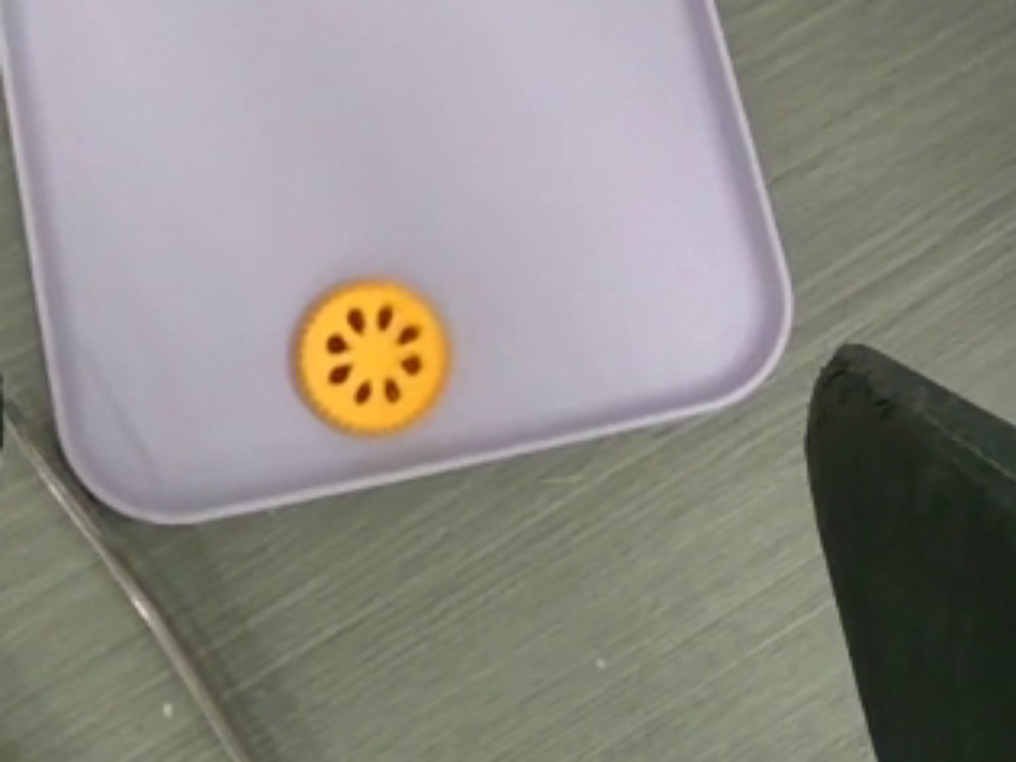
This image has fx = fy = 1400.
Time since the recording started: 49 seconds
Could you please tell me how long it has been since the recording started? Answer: It has been 49 seconds since the recording started.
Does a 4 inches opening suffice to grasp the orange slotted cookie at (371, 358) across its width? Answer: yes
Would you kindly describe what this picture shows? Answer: A round yellow-orange piece with dark teardrop-shaped marks sits on a pale purple tray on a greyish-green surface, with a dark gripper finger at the right and a thin cable at the lower left.
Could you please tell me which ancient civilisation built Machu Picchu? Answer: The Inca
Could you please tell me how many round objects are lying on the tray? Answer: There is one round object on the tray.
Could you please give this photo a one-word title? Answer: Tabletop
